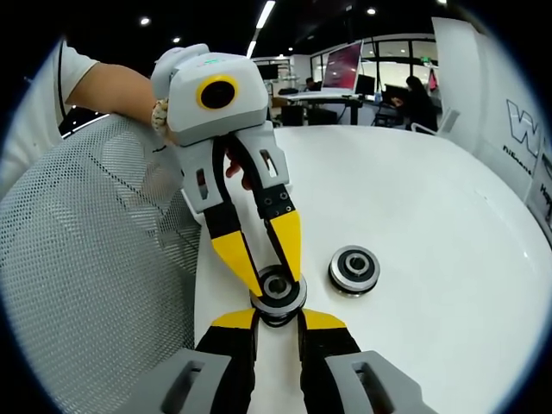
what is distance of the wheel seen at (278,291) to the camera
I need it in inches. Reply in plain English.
It's roughly 4.8 inches from the lens.

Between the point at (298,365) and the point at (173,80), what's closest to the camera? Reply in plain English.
It looks like the point at (173,80) is nearer.

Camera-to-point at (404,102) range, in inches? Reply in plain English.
The depth is 54.3 inches.

